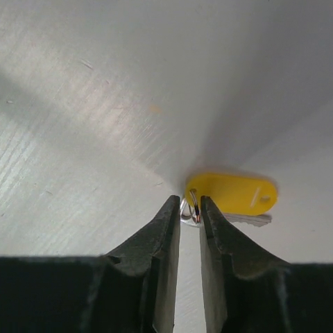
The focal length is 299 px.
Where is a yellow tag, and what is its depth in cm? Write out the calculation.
Position in the image: (236, 193)
Edge pixels: (185, 189), (277, 198)
Size in the image = √((277 - 185)² + (198 - 189)²) = 92 px
Real size ≈ 4.9 cm
Distance from the camera = focal length × real size / size in the image = 299 × 4.9 / 92 = 15.9 cm
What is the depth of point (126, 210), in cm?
16.1
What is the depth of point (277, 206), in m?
0.165
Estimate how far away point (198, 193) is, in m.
0.153
